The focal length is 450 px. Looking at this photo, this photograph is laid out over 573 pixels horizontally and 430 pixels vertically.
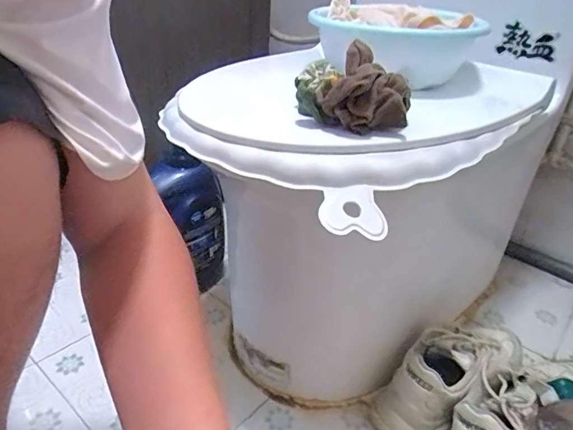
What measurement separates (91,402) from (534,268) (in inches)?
37.01

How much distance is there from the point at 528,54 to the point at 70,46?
25.59 inches

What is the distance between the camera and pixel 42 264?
0.913 ft

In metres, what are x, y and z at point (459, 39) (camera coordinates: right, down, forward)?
(0.187, -0.189, 0.482)

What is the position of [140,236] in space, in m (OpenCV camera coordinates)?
(-0.111, 0.016, 0.340)

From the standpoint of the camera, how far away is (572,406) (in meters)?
0.453

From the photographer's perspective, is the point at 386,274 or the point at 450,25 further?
the point at 386,274

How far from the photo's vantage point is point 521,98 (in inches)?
23.72

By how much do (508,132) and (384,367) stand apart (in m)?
0.422

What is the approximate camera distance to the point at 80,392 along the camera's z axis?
0.639 m

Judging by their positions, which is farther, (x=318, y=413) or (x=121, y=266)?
(x=318, y=413)

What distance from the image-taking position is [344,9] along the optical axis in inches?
24.95

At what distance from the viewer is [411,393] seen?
58.5 centimetres

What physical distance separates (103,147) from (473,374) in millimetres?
547

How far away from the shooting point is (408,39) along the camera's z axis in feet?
1.706

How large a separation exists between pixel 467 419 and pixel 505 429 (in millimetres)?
40

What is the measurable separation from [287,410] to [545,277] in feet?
2.283

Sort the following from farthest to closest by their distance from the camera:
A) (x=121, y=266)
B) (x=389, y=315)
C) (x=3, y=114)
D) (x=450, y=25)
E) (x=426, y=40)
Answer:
1. (x=389, y=315)
2. (x=450, y=25)
3. (x=426, y=40)
4. (x=121, y=266)
5. (x=3, y=114)

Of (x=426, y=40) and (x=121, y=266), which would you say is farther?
(x=426, y=40)

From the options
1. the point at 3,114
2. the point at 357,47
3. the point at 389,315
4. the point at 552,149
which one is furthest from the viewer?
the point at 552,149

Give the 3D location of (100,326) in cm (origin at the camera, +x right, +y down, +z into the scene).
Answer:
(-14.1, 8.5, 33.8)

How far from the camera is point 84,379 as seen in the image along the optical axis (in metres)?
0.656

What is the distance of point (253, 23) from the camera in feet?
3.112
